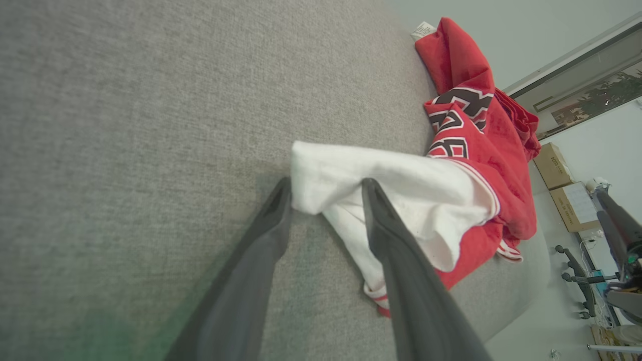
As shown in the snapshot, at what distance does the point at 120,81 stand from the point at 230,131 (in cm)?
4.0

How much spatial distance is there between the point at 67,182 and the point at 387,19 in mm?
321

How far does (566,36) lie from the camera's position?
83.2cm

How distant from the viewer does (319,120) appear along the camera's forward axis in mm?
137

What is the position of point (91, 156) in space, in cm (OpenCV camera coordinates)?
(-6.9, -0.5, 7.2)

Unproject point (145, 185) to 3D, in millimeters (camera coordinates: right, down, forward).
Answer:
(-57, 4, 78)

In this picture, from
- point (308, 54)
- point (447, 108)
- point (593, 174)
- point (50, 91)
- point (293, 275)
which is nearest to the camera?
point (50, 91)

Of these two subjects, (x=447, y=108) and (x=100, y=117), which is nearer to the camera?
(x=100, y=117)

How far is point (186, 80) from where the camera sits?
9.7 centimetres

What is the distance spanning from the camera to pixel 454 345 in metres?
0.051

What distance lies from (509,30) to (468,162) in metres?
0.956

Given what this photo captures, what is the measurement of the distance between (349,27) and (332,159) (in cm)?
15.9

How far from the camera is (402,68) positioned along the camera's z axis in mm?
242

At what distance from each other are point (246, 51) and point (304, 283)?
4.43 inches

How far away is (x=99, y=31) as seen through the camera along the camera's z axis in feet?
0.269

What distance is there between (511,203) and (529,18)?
0.957 meters

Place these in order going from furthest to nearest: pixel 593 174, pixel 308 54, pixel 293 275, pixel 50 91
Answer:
pixel 593 174, pixel 308 54, pixel 293 275, pixel 50 91

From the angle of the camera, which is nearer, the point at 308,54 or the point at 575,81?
the point at 308,54

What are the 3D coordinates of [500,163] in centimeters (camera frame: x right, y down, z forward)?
(17.2, -0.9, 22.9)

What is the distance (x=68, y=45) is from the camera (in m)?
0.075

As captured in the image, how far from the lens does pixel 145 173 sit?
0.260 ft

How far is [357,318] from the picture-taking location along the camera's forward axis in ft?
0.387

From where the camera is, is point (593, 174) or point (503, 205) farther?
point (593, 174)
